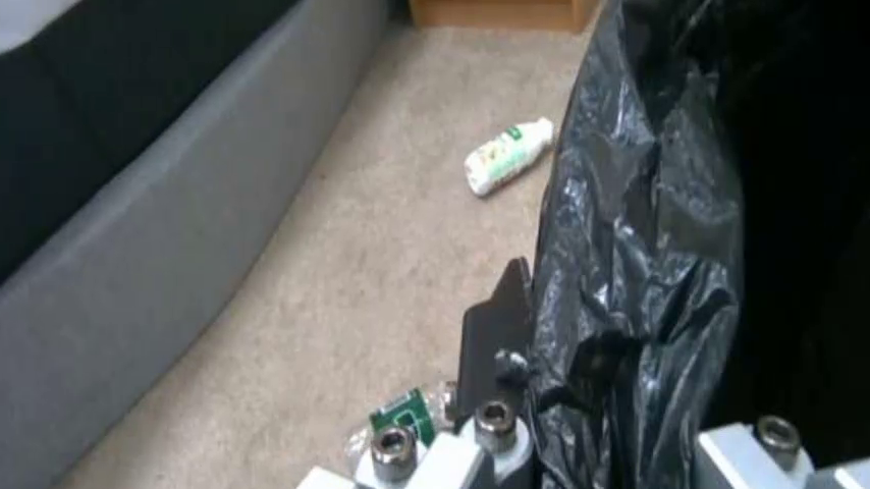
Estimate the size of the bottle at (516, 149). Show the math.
True size: about 14.1 cm
Endpoints: (468, 180), (552, 127)
Size in pixels = sqrt((552 - 468)^2 + (180 - 127)^2) = 99 px
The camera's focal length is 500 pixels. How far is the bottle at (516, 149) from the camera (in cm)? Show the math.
Distance from the camera = focal length * true size / size in pixels = 500 * 14.1 / 99 = 71.2 cm
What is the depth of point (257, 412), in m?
0.566
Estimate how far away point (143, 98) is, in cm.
58.5
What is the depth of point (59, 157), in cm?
51.5
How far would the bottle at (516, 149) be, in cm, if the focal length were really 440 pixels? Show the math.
Distance from the camera = focal length * true size / size in pixels = 440 * 14.1 / 99 = 62.7 cm
